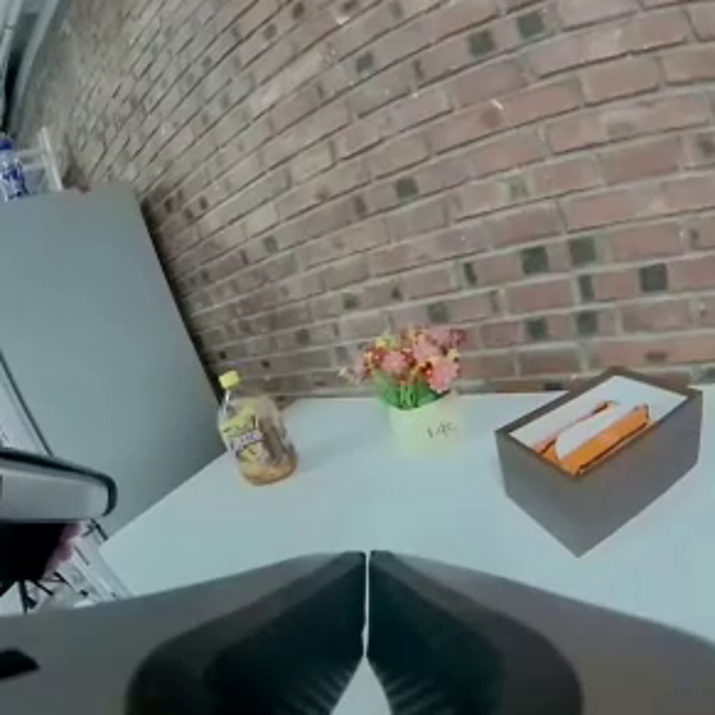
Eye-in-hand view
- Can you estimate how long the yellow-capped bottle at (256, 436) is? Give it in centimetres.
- 20.3 centimetres
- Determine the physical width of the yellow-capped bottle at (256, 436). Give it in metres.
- 0.104 metres
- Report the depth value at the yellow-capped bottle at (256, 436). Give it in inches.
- 23.4 inches
